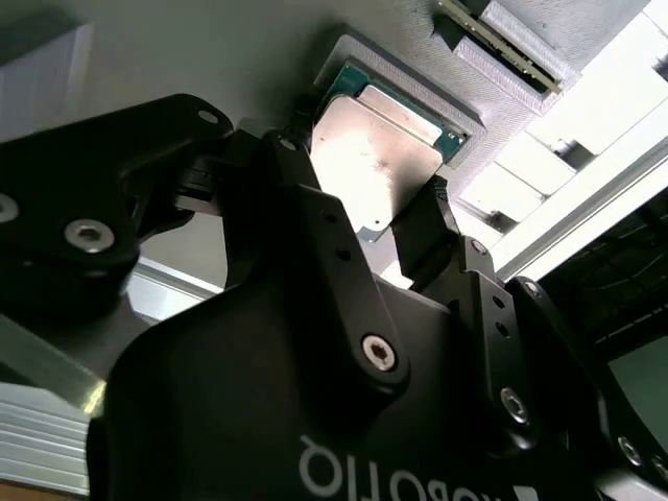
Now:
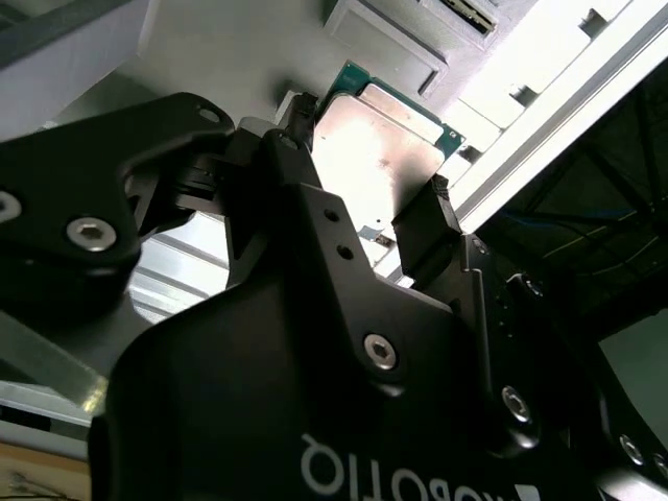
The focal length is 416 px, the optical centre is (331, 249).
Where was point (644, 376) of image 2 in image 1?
[656, 400]
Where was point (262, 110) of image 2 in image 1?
hidden
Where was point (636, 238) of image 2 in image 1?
[644, 253]
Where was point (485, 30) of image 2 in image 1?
[545, 89]
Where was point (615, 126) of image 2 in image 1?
hidden
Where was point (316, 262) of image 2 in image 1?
on the gripper
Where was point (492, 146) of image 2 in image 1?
[529, 214]
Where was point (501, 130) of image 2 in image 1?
[542, 196]
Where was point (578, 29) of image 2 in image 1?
[656, 76]
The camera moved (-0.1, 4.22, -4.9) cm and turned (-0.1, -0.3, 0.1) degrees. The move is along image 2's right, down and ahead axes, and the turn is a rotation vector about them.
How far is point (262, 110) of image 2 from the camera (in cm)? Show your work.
Match in image 1: hidden, so can't triangulate
Depth ~ 21.7 cm
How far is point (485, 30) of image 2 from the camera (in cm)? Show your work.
Match in image 1: (545, 89)
Lens distortion: small
Without the rotation = (545, 89) rotated by (0.1, 0.3, -0.1) degrees = (548, 87)
Parallax in x = 548 - 485 = 63 px
Pixels from centre = 548 - 331 = 217 px
Depth = (focal length * move right - pixels from centre * move ahead) / parallax = (416 * (-0.1) - 217 * (-4.9)) / 63 = (-41.6 - (-1063.3)) / 63 = 1021.7 / 63 = 16.2 cm
